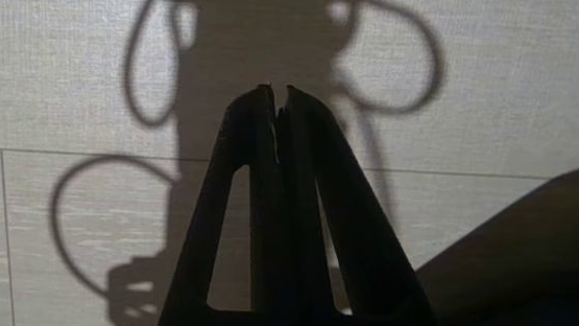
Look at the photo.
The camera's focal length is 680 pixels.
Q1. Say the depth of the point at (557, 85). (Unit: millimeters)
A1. It's roughly 471 mm from the lens.

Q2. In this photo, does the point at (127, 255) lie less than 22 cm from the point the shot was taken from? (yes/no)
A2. No

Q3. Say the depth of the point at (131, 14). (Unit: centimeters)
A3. I'd estimate 42.2 cm.

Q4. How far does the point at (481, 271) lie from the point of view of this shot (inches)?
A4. Looks like 20.7 in.

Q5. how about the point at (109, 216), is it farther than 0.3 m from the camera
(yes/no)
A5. Yes

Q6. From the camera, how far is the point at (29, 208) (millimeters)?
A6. It's roughly 471 mm from the lens.

